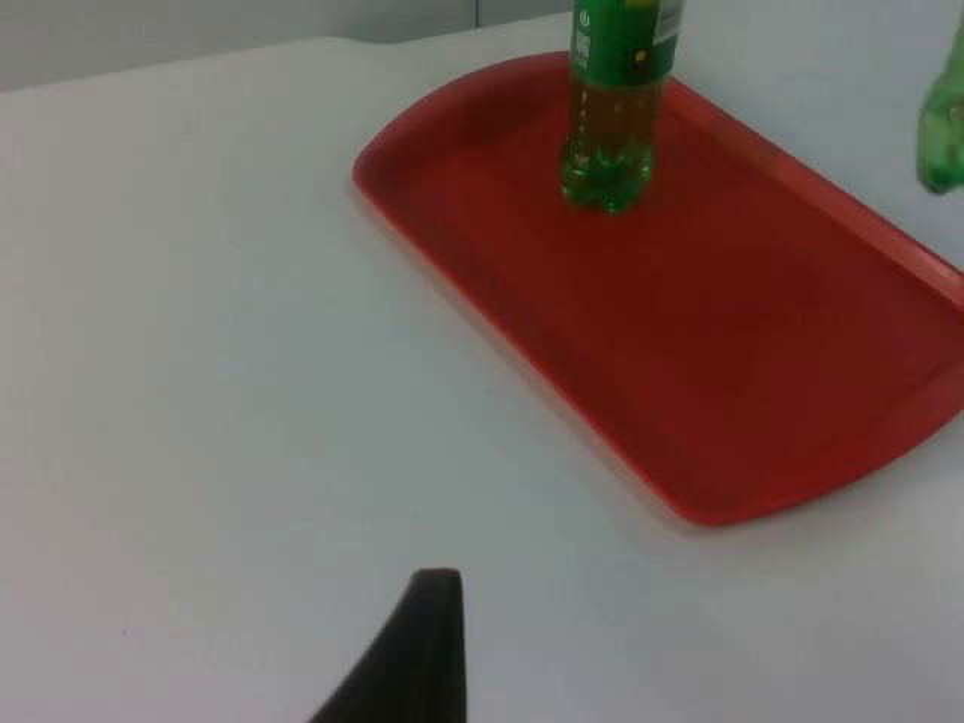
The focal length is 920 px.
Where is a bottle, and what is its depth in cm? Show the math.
Pixel: (624, 38)
Opposite edges: (571, 95), (658, 107)
Size in the image = √((658 − 571)² + (107 − 95)²) = 88 px
Actual size ≈ 5.2 cm
Distance = focal length × actual size ÷ size in the image = 920 × 5.2 ÷ 88 = 54.4 cm
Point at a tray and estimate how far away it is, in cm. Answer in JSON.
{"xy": [755, 338], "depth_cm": 53.7}
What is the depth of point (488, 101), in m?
0.655
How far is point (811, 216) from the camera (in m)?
0.610
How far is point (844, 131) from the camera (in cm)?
67.6
